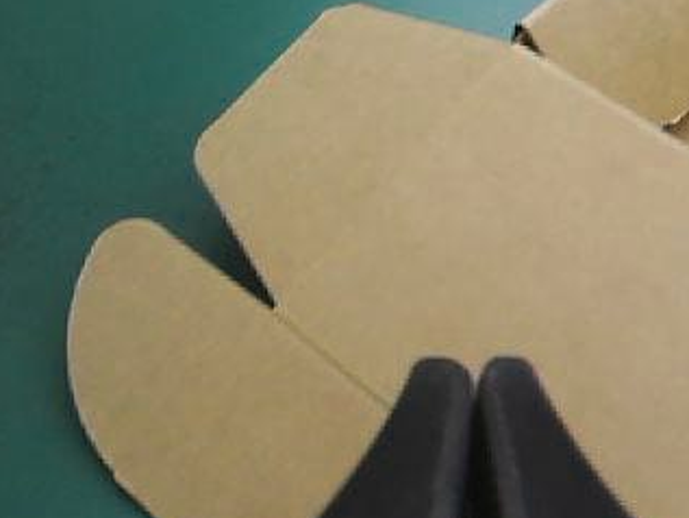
Q: Determine the distance from the spot at x=600, y=360 to the spot at x=287, y=447. Use centimeters. Leave out the unit.
A: 14.3
Q: Not the pixel distance, the real one: how far is the spot at x=642, y=432 from the spot at x=677, y=242, in centimeters? Leave out the unit.
A: 7.2
Q: Report the depth value at the spot at x=629, y=397. Use centimeters. Leave out the unit.
A: 38.7
Q: How far back from the lens is the spot at x=287, y=447, in centimeters? Leave out the unit.
A: 46.6
Q: What depth does the camera see the spot at x=677, y=242 at, in centimeters? Leave out the unit.
A: 39.8
Q: distance camera the spot at x=653, y=475
Use centimeters. Leave out the unit.
A: 37.6
Q: Find the distance between the spot at x=653, y=475 and the spot at x=629, y=397. Use centimeters. Leave out the unit.
A: 2.8
